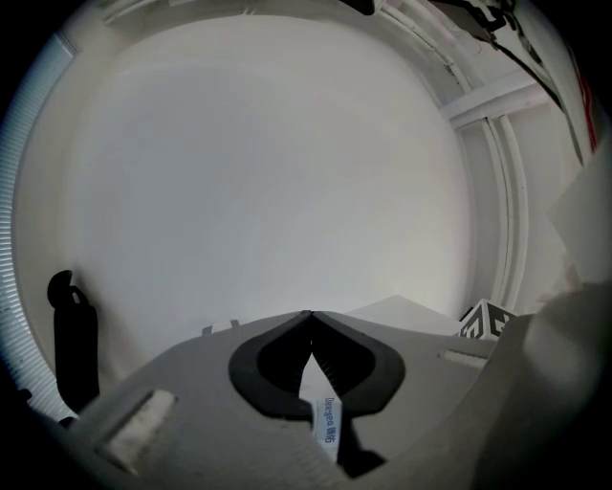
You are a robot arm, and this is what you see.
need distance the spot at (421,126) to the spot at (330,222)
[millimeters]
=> I'd say 875 mm.
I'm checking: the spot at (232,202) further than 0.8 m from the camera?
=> No.
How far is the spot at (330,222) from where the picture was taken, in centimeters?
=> Its depth is about 46.2 cm.
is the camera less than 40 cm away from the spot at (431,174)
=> No.
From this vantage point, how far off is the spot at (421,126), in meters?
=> 0.583 m or so.
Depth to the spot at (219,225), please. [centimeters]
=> Approximately 37.2 cm.
